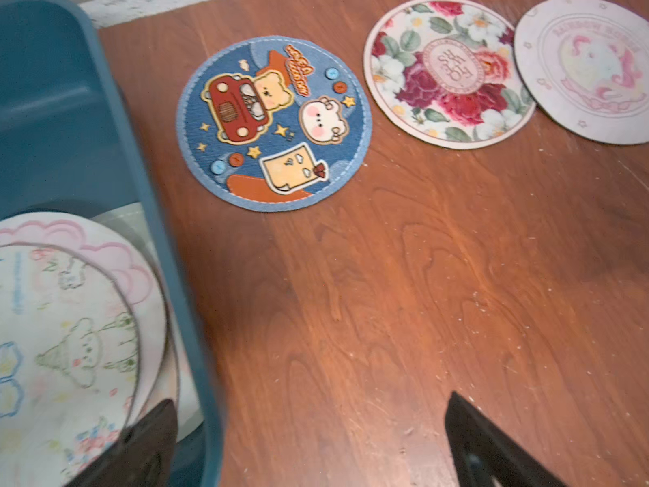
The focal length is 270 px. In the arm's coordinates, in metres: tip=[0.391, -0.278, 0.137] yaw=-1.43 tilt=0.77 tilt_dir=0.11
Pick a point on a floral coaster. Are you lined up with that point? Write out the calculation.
Floral coaster: pixel (448, 72)
Spot straight below the gripper: (310, 367)
Gap right in the picture ≈ 0.142 m
Gap up in the picture ≈ 0.266 m
Picture right, in the arm's axes = (cos(yaw), sin(yaw)) = (cos(-1.43), sin(-1.43)) = (0.140, -0.990)
Picture up, in the arm's axes = (-sin(yaw), cos(yaw)) = (0.990, 0.140)
Move = gap right * picture right + gap up * picture up = 0.142 * (0.140, -0.990) + 0.266 * (0.990, 0.140) = (0.283, -0.103) m
New position = tip + move = (0.391, -0.278) + (0.283, -0.103) = (0.674, -0.381) m
Length of the move = sqrt(0.283^2 + (-0.103)^2) = 0.301 m
Lined up (within 0.02 m)? 0.301 >= 0.02, so no
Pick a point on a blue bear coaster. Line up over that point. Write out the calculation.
Blue bear coaster: pixel (273, 122)
Spot straight below the gripper: (310, 367)
Gap right in the picture ≈ -0.036 m
Gap up in the picture ≈ 0.206 m
Picture right, in the arm's axes = (cos(yaw), sin(yaw)) = (cos(-1.43), sin(-1.43)) = (0.140, -0.990)
Picture up, in the arm's axes = (-sin(yaw), cos(yaw)) = (0.990, 0.140)
Move = gap right * picture right + gap up * picture up = -0.036 * (0.140, -0.990) + 0.206 * (0.990, 0.140) = (0.199, 0.064) m
New position = tip + move = (0.391, -0.278) + (0.199, 0.064) = (0.590, -0.214) m
Length of the move = sqrt(0.199^2 + 0.064^2) = 0.209 m
Already lined up (within 0.02 m)? 0.209 >= 0.02, so no
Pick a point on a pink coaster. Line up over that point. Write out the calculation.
Pink coaster: pixel (601, 72)
Spot straight below the gripper: (310, 367)
Gap right in the picture ≈ 0.302 m
Gap up in the picture ≈ 0.267 m
Picture right, in the arm's axes = (cos(yaw), sin(yaw)) = (cos(-1.43), sin(-1.43)) = (0.140, -0.990)
Picture up, in the arm's axes = (-sin(yaw), cos(yaw)) = (0.990, 0.140)
Move = gap right * picture right + gap up * picture up = 0.302 * (0.140, -0.990) + 0.267 * (0.990, 0.140) = (0.307, -0.262) m
New position = tip + move = (0.391, -0.278) + (0.307, -0.262) = (0.698, -0.540) m
Length of the move = sqrt(0.307^2 + (-0.262)^2) = 0.404 m
Already lined up (within 0.02 m)? 0.404 >= 0.02, so no
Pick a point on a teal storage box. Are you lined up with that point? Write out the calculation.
Teal storage box: pixel (14, 106)
Spot straight below the gripper: (310, 367)
Gap right in the picture ≈ -0.266 m
Gap up in the picture ≈ 0.209 m
Picture right, in the arm's axes = (cos(yaw), sin(yaw)) = (cos(-1.43), sin(-1.43)) = (0.140, -0.990)
Picture up, in the arm's axes = (-sin(yaw), cos(yaw)) = (0.990, 0.140)
Move = gap right * picture right + gap up * picture up = -0.266 * (0.140, -0.990) + 0.209 * (0.990, 0.140) = (0.170, 0.293) m
New position = tip + move = (0.391, -0.278) + (0.170, 0.293) = (0.561, 0.015) m
Length of the move = sqrt(0.170^2 + 0.293^2) = 0.339 m
Lined up (within 0.02 m)? 0.339 >= 0.02, so no
